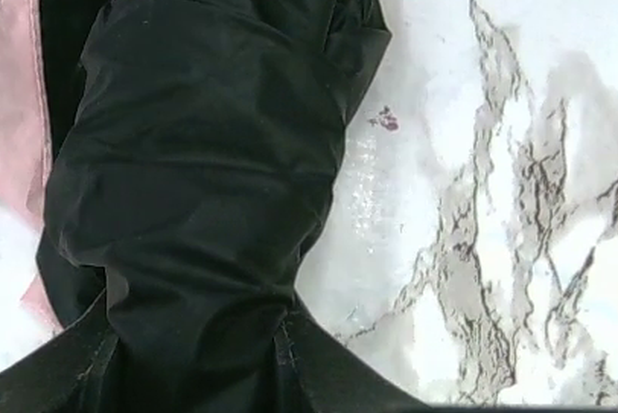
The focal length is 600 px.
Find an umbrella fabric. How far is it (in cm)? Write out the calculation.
Pixel: (224, 80)
Edges: (76, 110), (332, 184)
Size in pixels = √((332 - 76)² + (184 - 110)²) = 266 px
Physical size ≈ 5.0 cm
Distance = focal length × physical size / size in pixels = 600 × 5.0 / 266 = 11.3 cm
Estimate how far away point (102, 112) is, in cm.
10.9
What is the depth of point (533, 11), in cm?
17.5
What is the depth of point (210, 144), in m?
0.105
